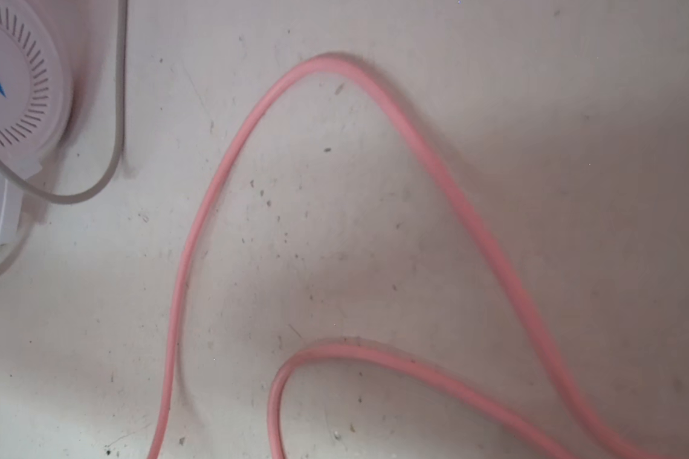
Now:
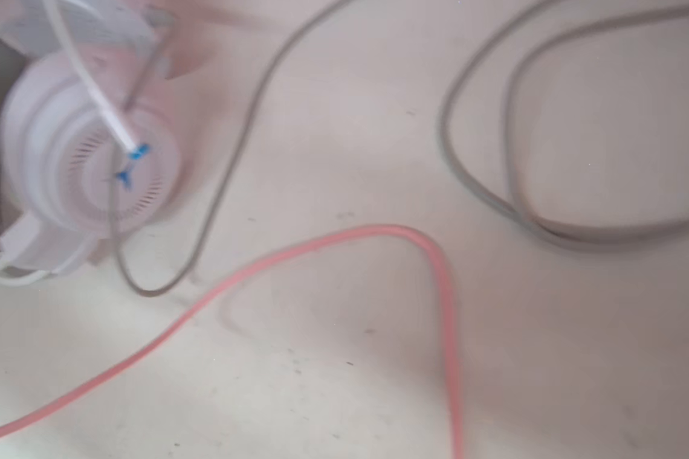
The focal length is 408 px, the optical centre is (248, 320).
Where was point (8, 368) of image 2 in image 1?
[10, 371]
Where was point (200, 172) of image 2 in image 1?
[98, 51]
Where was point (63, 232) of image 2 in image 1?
out of view
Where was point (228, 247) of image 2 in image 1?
[148, 112]
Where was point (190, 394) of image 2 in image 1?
[164, 304]
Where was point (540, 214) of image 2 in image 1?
out of view
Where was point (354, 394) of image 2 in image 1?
[347, 188]
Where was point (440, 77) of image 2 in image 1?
out of view
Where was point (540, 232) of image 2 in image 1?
out of view
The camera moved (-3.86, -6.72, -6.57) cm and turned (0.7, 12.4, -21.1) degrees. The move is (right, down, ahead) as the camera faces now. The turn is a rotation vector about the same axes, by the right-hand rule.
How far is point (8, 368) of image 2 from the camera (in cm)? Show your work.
Match in image 1: (10, 371)
Lens distortion: small
Corrected for the turn = (10, 371) rotated by (-0.7, -12.4, 21.1) degrees = (-130, 262)
Parallax in x = -130 - 8 = -138 px
Pixels from centre = -130 - 248 = -378 px
Depth = (focal length * move right - pixels from centre * move ahead) / parallax = (408 * (-3.86) - (-378) * (-6.57)) / (-138) = (-1574.88 - 2483.46) / (-138) = -4058.34 / (-138) = 29.4 cm
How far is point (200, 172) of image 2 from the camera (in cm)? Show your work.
Match in image 1: (98, 51)
Lens distortion: small, but non-square pixels can throw off triangulation
Depth ≈ 26.5 cm
